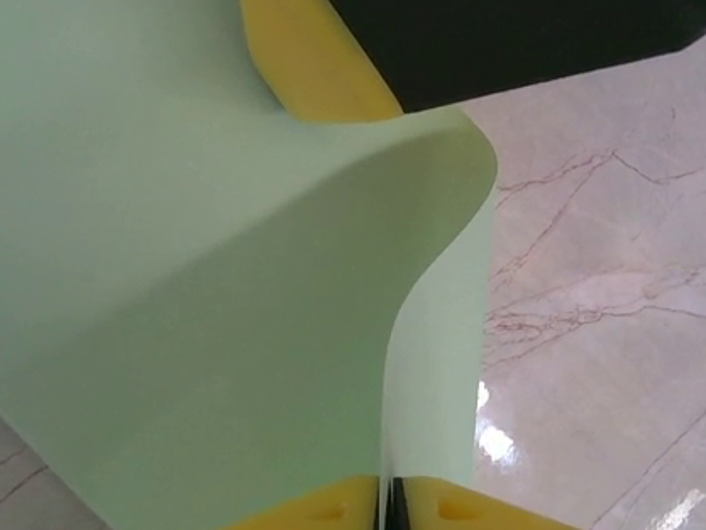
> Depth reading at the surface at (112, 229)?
It's 10.9 cm away.
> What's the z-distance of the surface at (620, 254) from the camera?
I'd say 15.3 cm.
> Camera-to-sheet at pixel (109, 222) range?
The camera is 10.8 cm from the sheet at pixel (109, 222).
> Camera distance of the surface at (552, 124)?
Close to 14.6 cm.
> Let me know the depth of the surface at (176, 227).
It's about 11.3 cm away.
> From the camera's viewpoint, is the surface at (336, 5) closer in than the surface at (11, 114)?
Yes.
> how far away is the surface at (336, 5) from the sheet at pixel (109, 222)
Close to 5.3 cm.
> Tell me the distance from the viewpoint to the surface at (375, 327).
Maybe 12.7 cm.
